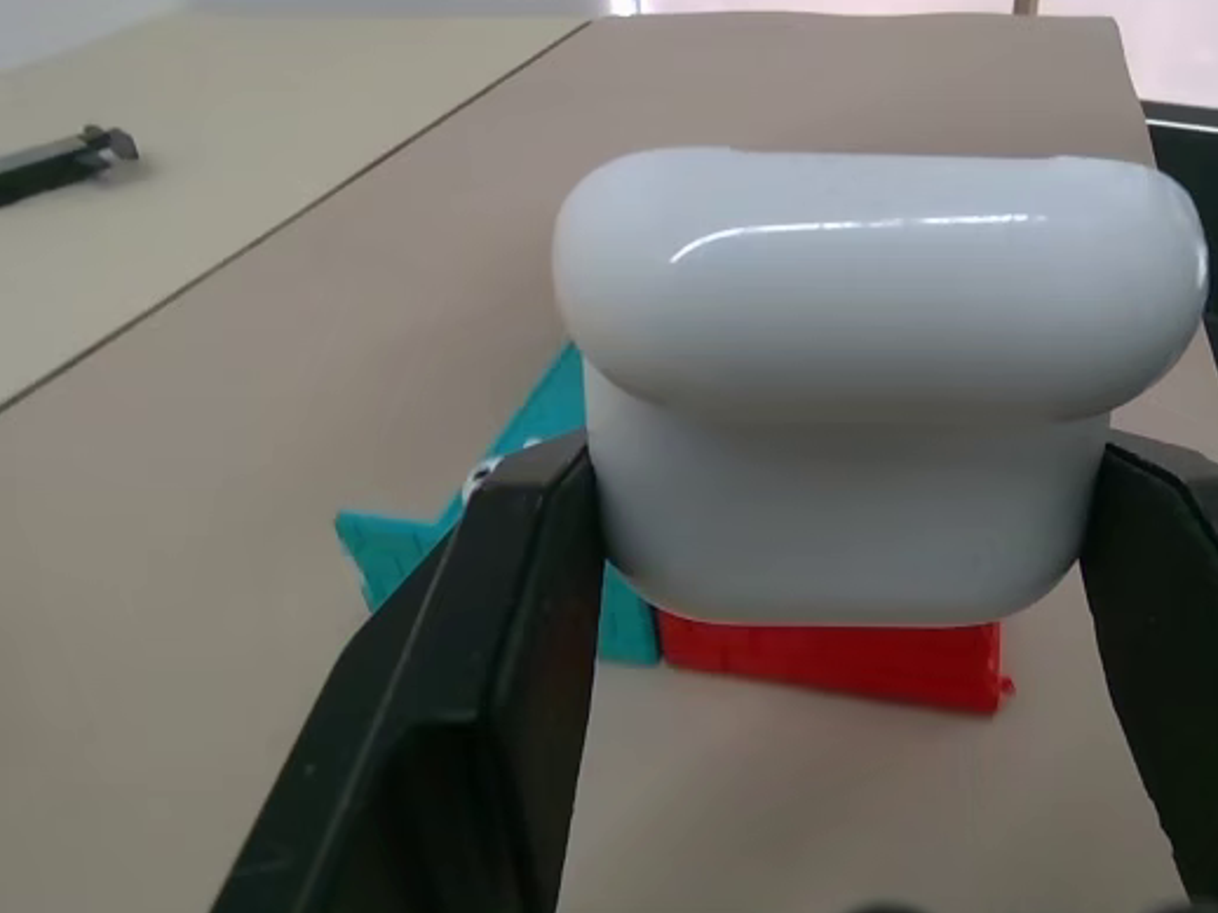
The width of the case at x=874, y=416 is 4.8 cm.
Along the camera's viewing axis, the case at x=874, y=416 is 7.5 cm out.
